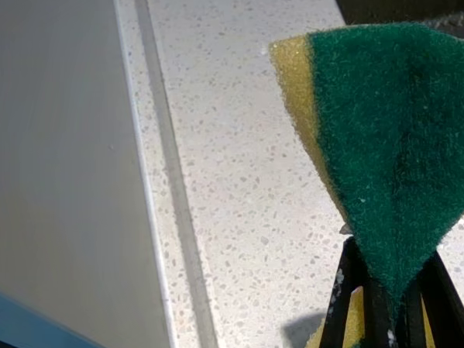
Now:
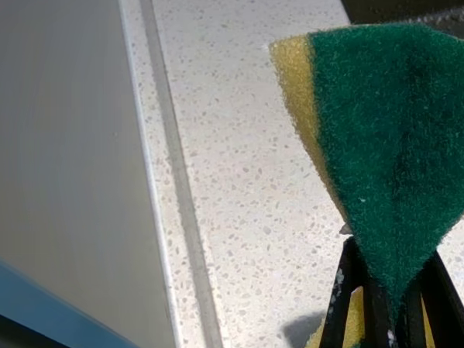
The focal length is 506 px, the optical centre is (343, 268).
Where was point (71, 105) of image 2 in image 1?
[66, 120]
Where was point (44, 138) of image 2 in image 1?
[38, 155]
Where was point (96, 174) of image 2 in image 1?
[91, 189]
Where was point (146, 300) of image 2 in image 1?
[142, 315]
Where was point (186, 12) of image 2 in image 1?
[183, 20]
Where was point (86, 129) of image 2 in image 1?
[81, 143]
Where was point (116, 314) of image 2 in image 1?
[112, 331]
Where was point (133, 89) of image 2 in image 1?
[130, 99]
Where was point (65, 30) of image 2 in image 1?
[60, 43]
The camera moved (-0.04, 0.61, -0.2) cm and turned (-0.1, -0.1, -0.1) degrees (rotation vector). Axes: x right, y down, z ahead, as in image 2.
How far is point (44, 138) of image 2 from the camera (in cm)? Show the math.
In image 1: (38, 155)
Lens distortion: small
Without the rotation = (38, 155) rotated by (0.1, 0.1, 0.1) degrees = (39, 154)
Disparity in y = 154 - 138 = 16 px
Pixels from centre = 154 - 268 = -114 px
Depth = (focal length * move down - pixels from centre * move ahead) / disparity = (506 * 0.61 - (-114) * (-0.2)) / 16 = (308.66 - 22.8) / 16 = 285.86 / 16 = 17.9 cm
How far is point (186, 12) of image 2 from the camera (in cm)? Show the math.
In image 1: (183, 20)
Lens distortion: small
Without the rotation = (183, 20) rotated by (0.1, 0.1, 0.1) degrees = (184, 19)
Disparity in y = 19 - 12 = 7 px, too small to triangulate
Estimated depth: about 42.8 cm
